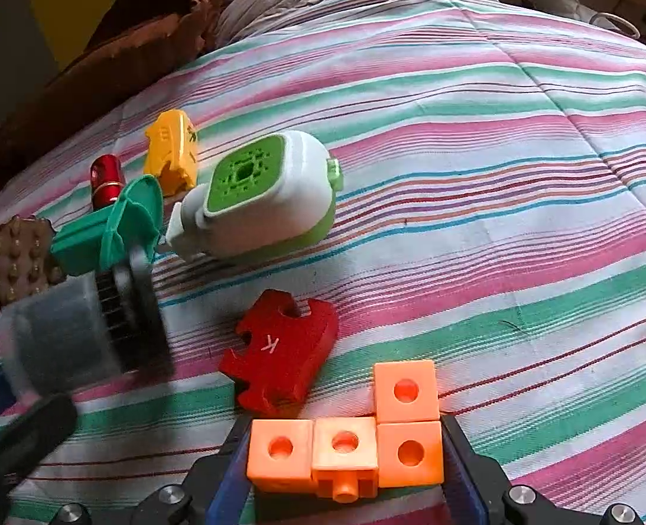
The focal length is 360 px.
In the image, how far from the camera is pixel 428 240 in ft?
0.507

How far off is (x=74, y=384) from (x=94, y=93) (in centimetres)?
31.3

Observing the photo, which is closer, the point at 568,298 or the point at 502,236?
the point at 568,298

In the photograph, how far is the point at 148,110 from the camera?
0.281 m

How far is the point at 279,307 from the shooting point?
5.38 inches

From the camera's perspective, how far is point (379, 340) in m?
0.135

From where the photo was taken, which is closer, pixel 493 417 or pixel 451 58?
pixel 493 417

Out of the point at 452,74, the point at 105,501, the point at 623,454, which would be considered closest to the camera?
the point at 623,454

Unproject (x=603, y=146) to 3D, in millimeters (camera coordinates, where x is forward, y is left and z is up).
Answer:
(169, -170, 82)

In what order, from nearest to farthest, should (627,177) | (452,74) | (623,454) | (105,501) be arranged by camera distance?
(623,454)
(105,501)
(627,177)
(452,74)

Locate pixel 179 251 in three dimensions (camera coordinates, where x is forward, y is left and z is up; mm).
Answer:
(153, 64, 7)

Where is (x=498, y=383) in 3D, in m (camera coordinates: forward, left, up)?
(0.115, -0.064, -0.042)

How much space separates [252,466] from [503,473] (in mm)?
72

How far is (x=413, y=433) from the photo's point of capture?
0.313ft

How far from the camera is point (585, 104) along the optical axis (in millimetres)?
192

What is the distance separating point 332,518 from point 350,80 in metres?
0.253

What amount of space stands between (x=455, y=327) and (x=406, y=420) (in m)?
0.048

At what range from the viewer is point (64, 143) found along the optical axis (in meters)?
0.305

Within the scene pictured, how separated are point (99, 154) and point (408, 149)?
0.828ft

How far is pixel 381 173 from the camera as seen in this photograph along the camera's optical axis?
180mm

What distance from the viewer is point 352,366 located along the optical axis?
131 mm

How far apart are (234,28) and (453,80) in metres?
0.368

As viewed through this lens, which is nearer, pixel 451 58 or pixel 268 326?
pixel 268 326
